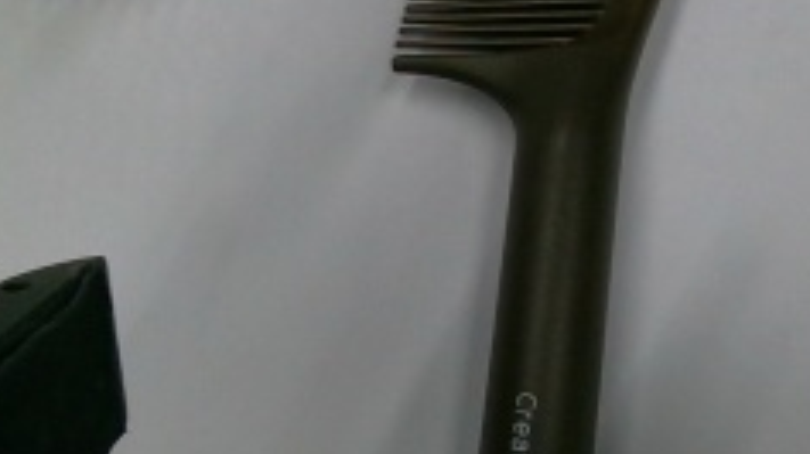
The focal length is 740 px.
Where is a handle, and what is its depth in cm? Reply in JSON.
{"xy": [541, 421], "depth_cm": 11.8}
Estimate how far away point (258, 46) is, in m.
0.158
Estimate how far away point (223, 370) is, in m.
0.149
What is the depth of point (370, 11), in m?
0.153
